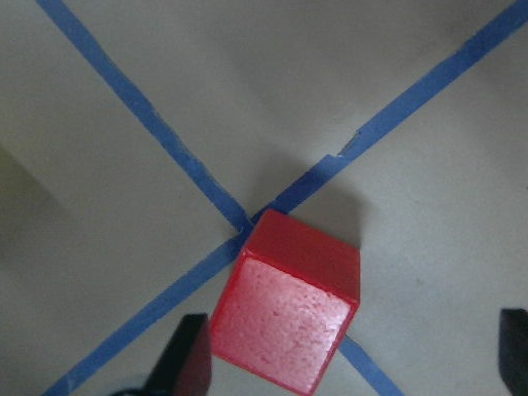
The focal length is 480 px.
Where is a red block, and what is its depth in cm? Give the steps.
Pixel: (287, 308)
Edge pixels: (255, 374), (321, 232)
Apparent size = √((321 − 255)² + (374 − 232)²) = 157 px
Real size ≈ 6.4 cm
Distance = focal length × real size ÷ apparent size = 480 × 6.4 ÷ 157 = 19.6 cm
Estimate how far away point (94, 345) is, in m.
0.251
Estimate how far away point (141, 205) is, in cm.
23.3
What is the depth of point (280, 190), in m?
0.224
